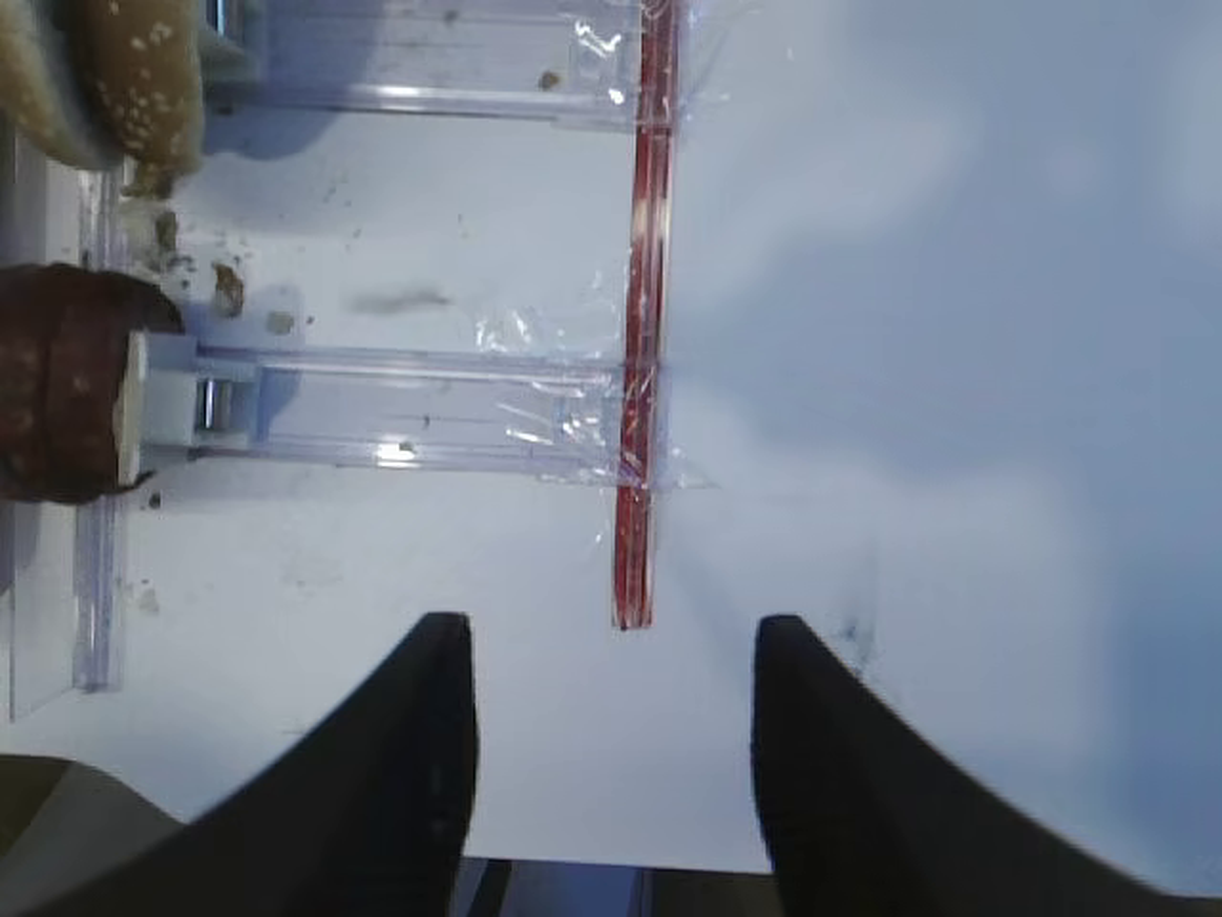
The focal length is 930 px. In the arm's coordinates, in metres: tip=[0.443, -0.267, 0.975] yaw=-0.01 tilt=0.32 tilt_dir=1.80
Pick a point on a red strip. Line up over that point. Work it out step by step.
Red strip: at (642, 363)
Where the gripper would land: (653, 501)
Gap right in the image: about -0.003 m
Gap up in the image: about 0.042 m
Image right, in the arm's axes = (cos(yaw), sin(yaw)) = (cos(-0.01), sin(-0.01)) = (1.000, -0.010)
Image up, in the arm's axes = (-sin(yaw), cos(yaw)) = (0.010, 1.000)
Move = gap right * image right + gap up * image up = -0.003 * (1.000, -0.010) + 0.042 * (0.010, 1.000) = (-0.003, 0.042) m
New position = tip + move = (0.443, -0.267) + (-0.003, 0.042) = (0.440, -0.225) m
Length of the move = sqrt((-0.003)^2 + 0.042^2) = 0.042 m
Lined up before the move (within 0.02 m)? 0.042 >= 0.02, so no
